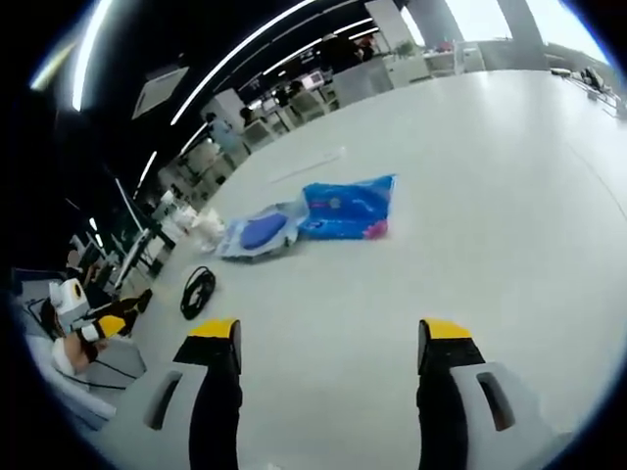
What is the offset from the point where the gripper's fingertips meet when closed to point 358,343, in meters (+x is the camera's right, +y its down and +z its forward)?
(0.016, 0.042, 0.026)

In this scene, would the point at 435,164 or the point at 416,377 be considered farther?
the point at 435,164

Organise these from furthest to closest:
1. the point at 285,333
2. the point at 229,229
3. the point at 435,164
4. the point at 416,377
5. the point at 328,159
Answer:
the point at 328,159
the point at 229,229
the point at 435,164
the point at 285,333
the point at 416,377

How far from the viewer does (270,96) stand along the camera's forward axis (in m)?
3.059

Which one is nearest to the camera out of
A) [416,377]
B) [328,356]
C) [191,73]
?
[416,377]

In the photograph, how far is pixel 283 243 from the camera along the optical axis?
10.98 inches

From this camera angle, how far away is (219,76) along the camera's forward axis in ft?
12.703

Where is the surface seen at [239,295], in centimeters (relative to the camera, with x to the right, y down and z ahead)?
(-12.8, 9.9, 27.6)

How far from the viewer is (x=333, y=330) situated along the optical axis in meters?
0.173

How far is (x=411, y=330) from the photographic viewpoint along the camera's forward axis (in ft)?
0.456

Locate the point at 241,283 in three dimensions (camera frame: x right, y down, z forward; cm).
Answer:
(-13.1, 8.6, 29.4)

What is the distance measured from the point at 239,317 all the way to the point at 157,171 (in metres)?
5.949

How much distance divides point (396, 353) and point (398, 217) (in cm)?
15.1

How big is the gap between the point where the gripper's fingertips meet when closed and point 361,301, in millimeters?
60

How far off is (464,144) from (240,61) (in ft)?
19.786

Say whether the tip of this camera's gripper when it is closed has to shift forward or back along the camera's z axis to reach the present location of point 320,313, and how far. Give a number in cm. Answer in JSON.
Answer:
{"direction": "forward", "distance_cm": 6.6}

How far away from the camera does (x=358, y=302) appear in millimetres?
183

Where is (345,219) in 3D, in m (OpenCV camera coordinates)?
(0.025, -0.011, 0.269)

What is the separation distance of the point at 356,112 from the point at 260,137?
8.235 feet

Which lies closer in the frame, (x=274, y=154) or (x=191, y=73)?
(x=274, y=154)

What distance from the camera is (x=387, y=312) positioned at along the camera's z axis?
6.34 inches

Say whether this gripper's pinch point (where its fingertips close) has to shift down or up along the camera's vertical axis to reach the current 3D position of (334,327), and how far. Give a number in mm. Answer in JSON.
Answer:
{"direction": "down", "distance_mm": 36}

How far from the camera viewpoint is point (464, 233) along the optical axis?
170mm

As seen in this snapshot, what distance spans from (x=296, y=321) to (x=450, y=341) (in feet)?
0.538

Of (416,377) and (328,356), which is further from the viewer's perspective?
(328,356)

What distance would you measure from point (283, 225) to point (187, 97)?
552.4 centimetres

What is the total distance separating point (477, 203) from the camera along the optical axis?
7.20 inches
